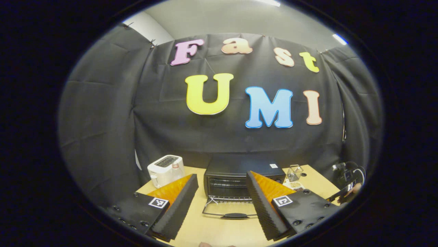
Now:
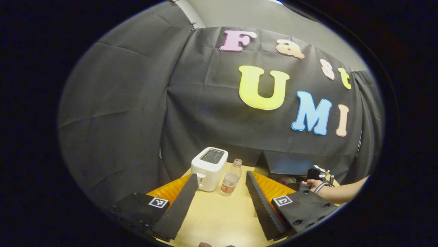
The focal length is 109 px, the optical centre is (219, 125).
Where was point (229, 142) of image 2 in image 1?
[186, 149]
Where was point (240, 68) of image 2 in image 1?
[186, 79]
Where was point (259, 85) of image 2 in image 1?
[203, 92]
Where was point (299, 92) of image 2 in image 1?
[247, 89]
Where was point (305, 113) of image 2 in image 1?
[259, 108]
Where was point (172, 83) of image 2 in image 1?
[137, 104]
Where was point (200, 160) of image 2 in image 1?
[156, 165]
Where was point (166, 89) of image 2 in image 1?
[132, 110]
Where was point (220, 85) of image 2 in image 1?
[171, 99]
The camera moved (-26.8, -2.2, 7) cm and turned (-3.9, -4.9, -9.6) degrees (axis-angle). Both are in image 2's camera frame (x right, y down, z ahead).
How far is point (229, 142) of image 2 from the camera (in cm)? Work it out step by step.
In image 1: (186, 149)
Lens distortion: small
With the camera's turn undone = (186, 149) rotated by (3.9, 4.9, 9.6) degrees = (193, 136)
Shift in x = 193 - 229 = -36 px
Pixels from centre = 193 - 219 = -26 px
Depth = (focal length * move right - pixels from centre * move ahead) / shift = (109 * (-26.8) - (-26) * 7) / (-36) = (-2921.2 - (-182)) / (-36) = -2739.2 / (-36) = 76.1 cm
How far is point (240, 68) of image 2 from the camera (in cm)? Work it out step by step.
In image 1: (186, 79)
Lens distortion: too large to triangulate
Depth by eye ≈ 68.1 cm
